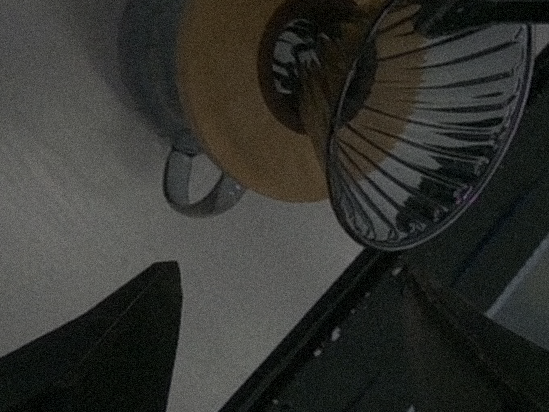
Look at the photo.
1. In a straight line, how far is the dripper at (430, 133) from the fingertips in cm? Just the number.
14.0
